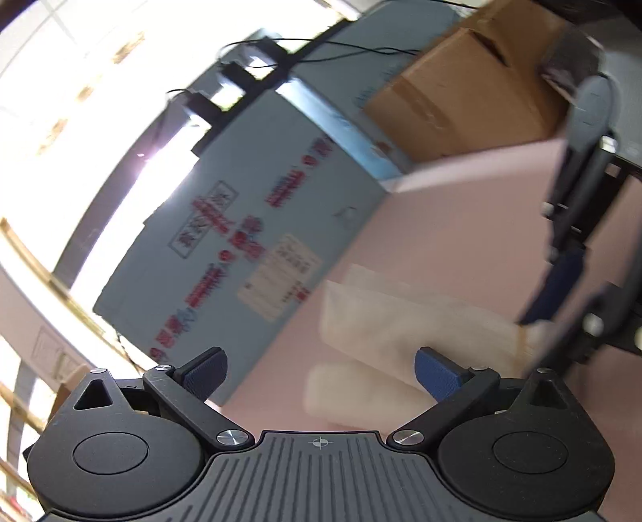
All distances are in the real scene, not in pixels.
- straight-line distance point <314, 177> to point <118, 99>: 220 centimeters
- point <87, 235> observed depth: 172 centimeters
- measured depth of point <424, 51>: 47 centimeters
- 3D distance between point <87, 235> and point <493, 153>: 244 centimeters
- point <497, 158> vs point <314, 177> nearer: Point <497, 158>
- point <493, 153> depth value: 31 centimeters
- Euclidean distance point <497, 158> to point <206, 504>: 40 centimeters
- nearest to cam (point <206, 504>|point <118, 99>): Point <206, 504>
